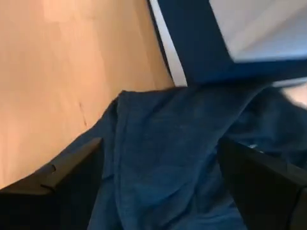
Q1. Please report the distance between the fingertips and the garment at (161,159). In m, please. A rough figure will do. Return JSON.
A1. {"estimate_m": 0.04}

